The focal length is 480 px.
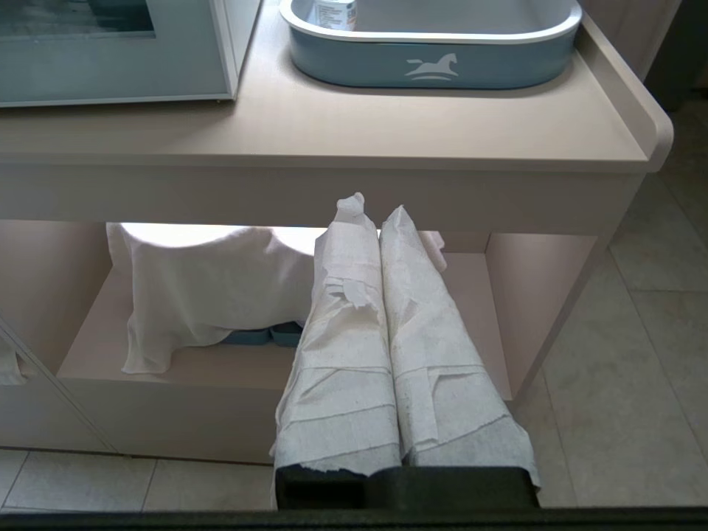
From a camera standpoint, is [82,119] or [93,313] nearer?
[82,119]

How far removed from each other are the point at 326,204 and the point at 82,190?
0.262m

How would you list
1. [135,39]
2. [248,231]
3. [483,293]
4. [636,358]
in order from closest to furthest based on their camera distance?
[135,39] < [248,231] < [483,293] < [636,358]

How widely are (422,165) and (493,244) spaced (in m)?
0.568

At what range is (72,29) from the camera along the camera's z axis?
453 millimetres

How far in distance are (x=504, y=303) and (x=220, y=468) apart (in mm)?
762

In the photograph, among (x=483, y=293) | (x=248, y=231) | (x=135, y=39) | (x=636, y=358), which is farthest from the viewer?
(x=636, y=358)

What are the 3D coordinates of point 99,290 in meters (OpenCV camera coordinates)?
(-0.530, 0.052, 0.970)

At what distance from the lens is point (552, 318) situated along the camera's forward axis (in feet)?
2.184

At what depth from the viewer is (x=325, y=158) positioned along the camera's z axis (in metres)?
0.465

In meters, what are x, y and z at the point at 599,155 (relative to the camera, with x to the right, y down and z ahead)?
(0.232, -0.105, 0.464)

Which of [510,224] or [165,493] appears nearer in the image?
[510,224]

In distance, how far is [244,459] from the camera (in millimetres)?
1109

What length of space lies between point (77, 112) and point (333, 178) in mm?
292

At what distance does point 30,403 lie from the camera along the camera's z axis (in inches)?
36.52

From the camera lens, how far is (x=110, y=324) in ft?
3.009

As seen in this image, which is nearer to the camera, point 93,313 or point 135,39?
point 135,39

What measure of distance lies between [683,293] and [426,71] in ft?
4.481

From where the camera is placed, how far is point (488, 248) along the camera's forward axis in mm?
1031

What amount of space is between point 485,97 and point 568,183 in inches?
5.27

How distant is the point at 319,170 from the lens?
477mm

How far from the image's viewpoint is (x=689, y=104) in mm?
2143

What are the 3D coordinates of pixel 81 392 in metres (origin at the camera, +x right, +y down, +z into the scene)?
(-0.519, 0.241, 0.886)
